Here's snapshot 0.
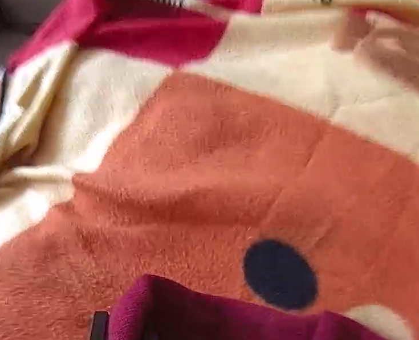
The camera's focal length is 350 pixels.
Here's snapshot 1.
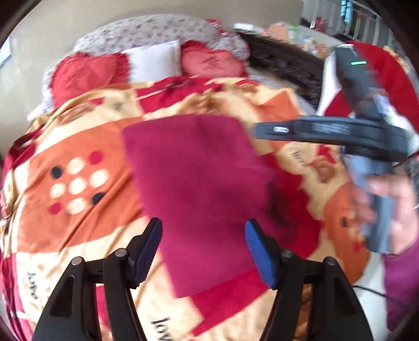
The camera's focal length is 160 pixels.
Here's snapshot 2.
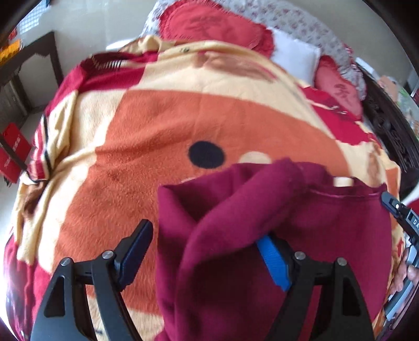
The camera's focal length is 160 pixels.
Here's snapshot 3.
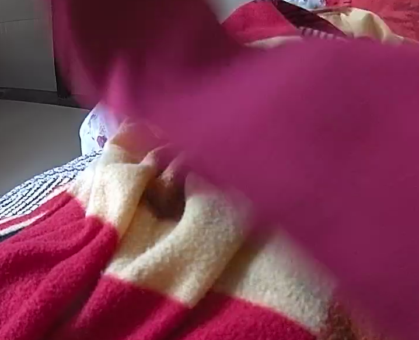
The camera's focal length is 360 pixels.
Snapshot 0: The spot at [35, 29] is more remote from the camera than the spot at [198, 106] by 149.5 centimeters.
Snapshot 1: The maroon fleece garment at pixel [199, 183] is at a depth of 19.8 centimeters.
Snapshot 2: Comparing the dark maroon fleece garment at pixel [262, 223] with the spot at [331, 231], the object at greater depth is the spot at [331, 231].
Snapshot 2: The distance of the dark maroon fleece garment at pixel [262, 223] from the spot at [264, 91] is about 19.2 centimeters.
